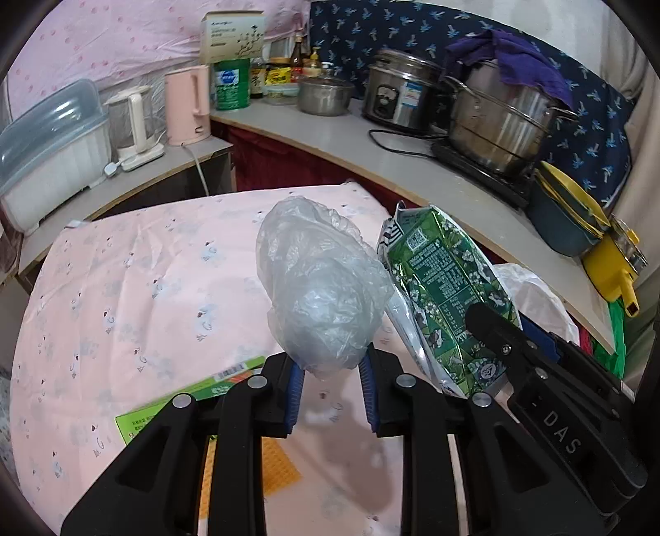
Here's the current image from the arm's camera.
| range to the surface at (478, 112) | 16.6 inches |
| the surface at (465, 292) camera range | 5.5 inches |
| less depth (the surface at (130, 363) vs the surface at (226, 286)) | the surface at (130, 363) |
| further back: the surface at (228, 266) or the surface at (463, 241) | the surface at (228, 266) |
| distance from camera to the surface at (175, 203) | 15.0 inches |
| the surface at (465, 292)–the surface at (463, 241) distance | 1.3 inches |
